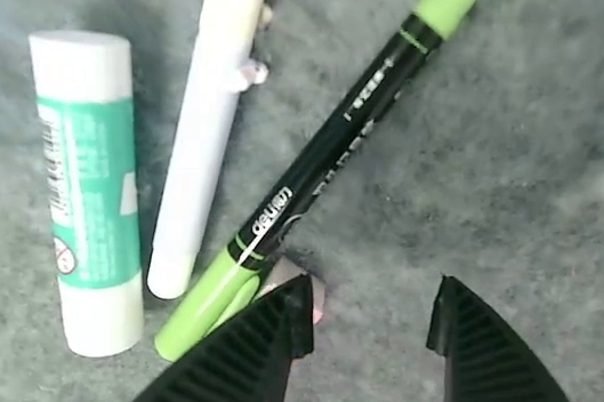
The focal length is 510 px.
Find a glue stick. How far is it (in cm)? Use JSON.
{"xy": [87, 183], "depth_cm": 12.5}
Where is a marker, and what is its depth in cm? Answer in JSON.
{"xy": [357, 110], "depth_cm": 12.6}
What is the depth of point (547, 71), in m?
0.128
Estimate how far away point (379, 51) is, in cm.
12.6
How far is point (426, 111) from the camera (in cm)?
13.3
